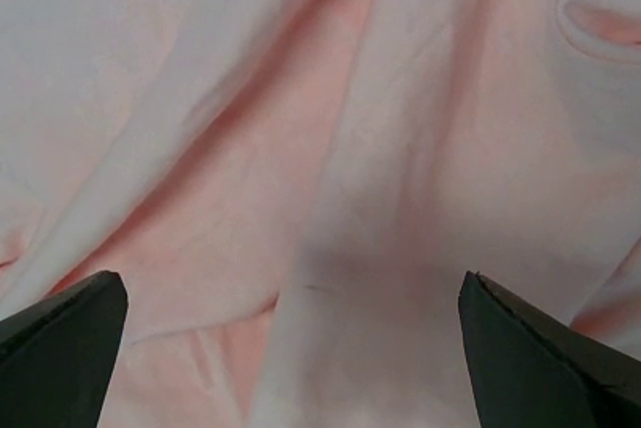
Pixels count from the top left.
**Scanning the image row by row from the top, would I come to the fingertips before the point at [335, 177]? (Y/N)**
N

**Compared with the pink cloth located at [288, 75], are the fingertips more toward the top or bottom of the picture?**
bottom

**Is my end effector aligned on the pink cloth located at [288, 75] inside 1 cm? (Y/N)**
N

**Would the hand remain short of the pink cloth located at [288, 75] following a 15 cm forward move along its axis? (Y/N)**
N

